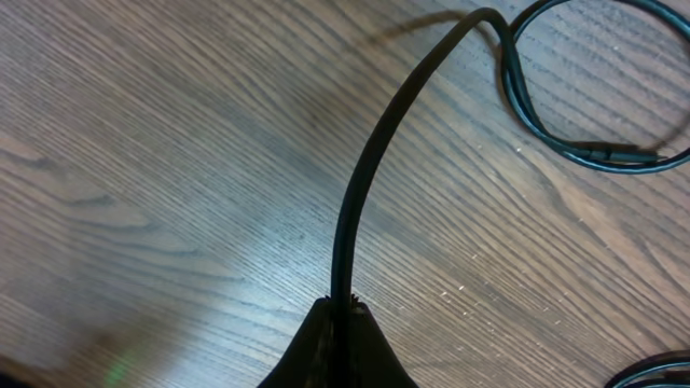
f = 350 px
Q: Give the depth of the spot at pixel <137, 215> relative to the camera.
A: 212 millimetres
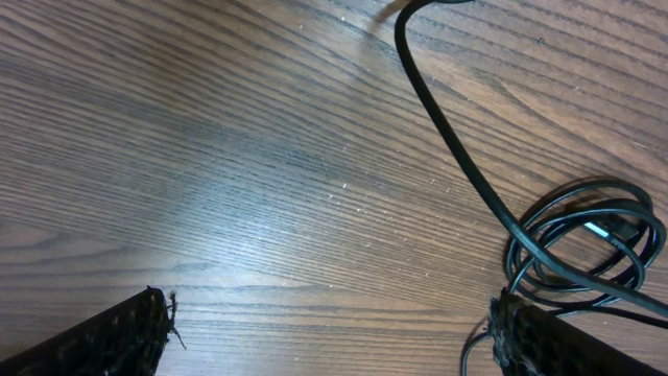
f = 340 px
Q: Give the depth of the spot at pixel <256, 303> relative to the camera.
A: 237 millimetres
